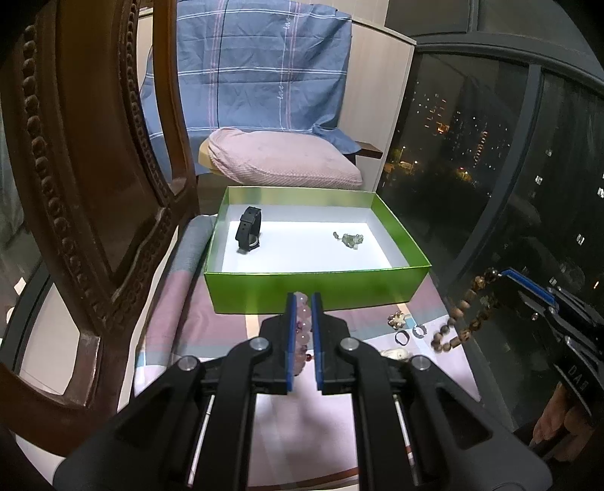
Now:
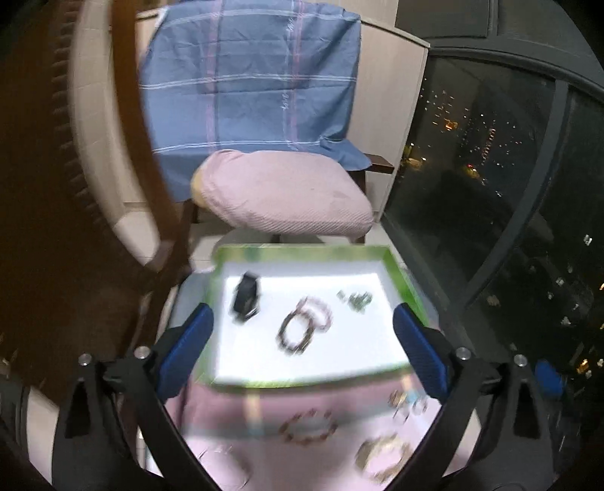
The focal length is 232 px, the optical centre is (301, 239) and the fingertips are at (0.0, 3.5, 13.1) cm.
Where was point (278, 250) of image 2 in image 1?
[277, 190]
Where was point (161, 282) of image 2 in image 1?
[175, 203]
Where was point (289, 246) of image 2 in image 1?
[287, 188]
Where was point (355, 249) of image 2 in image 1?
[347, 194]
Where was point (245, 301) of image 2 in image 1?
[248, 234]
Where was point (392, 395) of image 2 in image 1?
[391, 316]
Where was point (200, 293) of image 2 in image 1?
[207, 226]
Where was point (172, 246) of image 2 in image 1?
[185, 182]
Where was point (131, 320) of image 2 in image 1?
[149, 221]
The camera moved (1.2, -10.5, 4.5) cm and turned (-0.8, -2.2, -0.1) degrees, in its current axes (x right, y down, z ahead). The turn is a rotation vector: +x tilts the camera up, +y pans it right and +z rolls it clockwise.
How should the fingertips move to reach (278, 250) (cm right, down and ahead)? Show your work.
Same point in image 1: (277, 190)
Lens distortion: small
Without the rotation = (277, 190) rotated by (0.8, 2.2, 0.1) degrees = (286, 187)
Shift in y = 187 - 250 = -63 px
Pixels from centre = 187 - 239 = -52 px
Depth = (focal length * move down - pixels from centre * move ahead) / shift = (232 * (-10.5) - (-52) * 4.5) / (-63) = (-2436 - (-234)) / (-63) = -2202 / (-63) = 35.0 cm
Right of the camera = (x - centre x) * depth / focal length = (278 - 301) * 35.0 / 232 = -3.5 cm
Down from the camera = (y - centre y) * depth / focal length = (250 - 239) * 35.0 / 232 = 1.7 cm
From the fingertips = (right, down, depth) - fingertips = (-3.5, 1.7, 35.0) - (0.0, 3.5, 13.1) = (-3.5, -1.8, 21.9) cm
Would closing now pinch that exact spot? no
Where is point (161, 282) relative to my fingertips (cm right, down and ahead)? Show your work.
Same point in image 1: (175, 203)
Lens distortion: too large to triangulate
Estimated depth ~ 24.2 cm
Right of the camera ~ -17.2 cm
Down from the camera ~ 5.2 cm
From the fingertips = (right, down, depth) - fingertips = (-17.2, 5.2, 24.2) - (0.0, 3.5, 13.1) = (-17.2, 1.7, 11.1) cm
Would closing now pinch that exact spot? no
